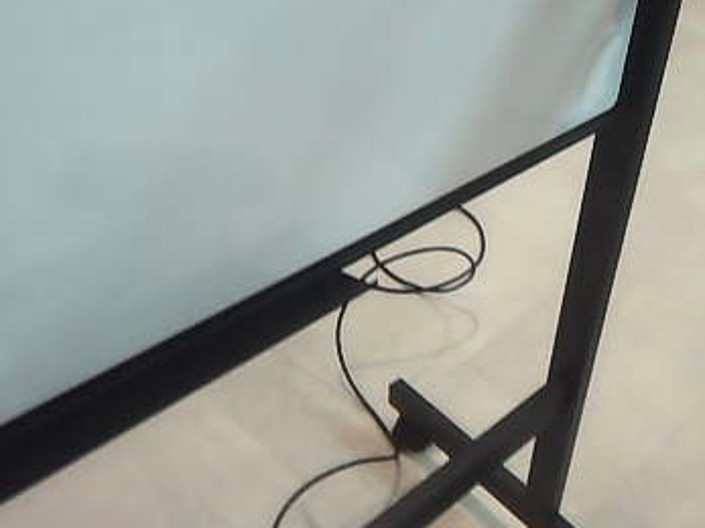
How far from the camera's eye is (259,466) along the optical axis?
4.194ft

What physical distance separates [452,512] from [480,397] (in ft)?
0.65

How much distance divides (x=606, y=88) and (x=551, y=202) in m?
1.04

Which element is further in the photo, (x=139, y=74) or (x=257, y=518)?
(x=257, y=518)

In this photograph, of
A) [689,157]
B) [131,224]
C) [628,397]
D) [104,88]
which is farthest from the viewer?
[689,157]

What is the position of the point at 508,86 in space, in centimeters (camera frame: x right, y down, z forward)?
(10.2, -11.6, 59.1)

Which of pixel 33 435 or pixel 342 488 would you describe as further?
pixel 342 488

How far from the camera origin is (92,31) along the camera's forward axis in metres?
0.39

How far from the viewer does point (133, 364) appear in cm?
49.9

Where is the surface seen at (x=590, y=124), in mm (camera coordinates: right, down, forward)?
(181, -107, 686)

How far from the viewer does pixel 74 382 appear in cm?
48.5

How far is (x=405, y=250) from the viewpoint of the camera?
1597mm

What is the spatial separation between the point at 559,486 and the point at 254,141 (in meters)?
0.71

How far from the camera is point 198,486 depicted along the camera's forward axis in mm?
1257

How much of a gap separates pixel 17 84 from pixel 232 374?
3.439ft

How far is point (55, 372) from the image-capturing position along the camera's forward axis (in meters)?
0.47

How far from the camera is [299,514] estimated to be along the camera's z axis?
121.6cm
